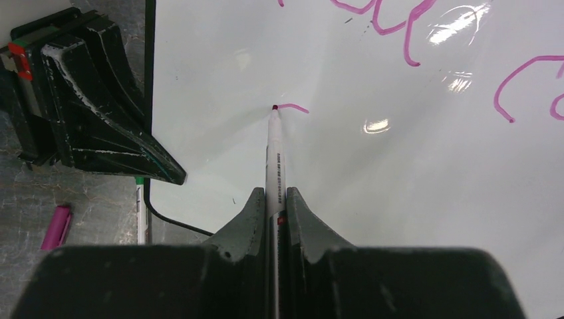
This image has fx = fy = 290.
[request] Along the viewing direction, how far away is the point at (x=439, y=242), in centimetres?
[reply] 23.6 centimetres
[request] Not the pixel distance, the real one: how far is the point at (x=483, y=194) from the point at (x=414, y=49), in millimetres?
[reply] 120 millimetres
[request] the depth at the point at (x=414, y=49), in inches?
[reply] 5.8 inches
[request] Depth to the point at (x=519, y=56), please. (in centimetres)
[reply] 14.3 centimetres
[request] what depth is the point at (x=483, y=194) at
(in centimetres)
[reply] 19.8 centimetres
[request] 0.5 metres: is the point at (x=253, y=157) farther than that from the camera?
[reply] No
